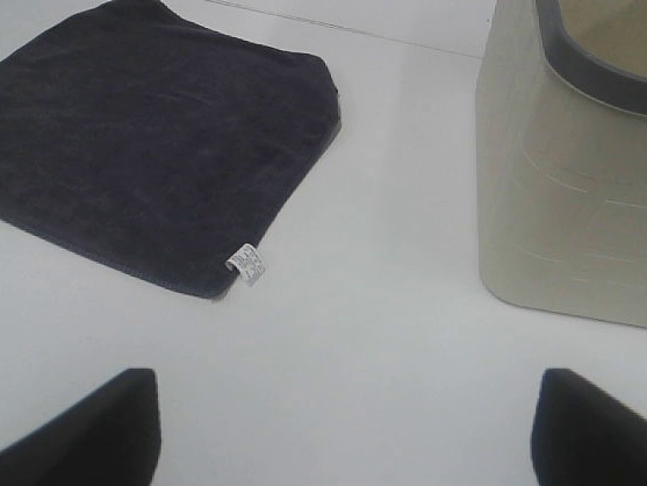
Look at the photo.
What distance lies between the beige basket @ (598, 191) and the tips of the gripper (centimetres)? 27.9cm
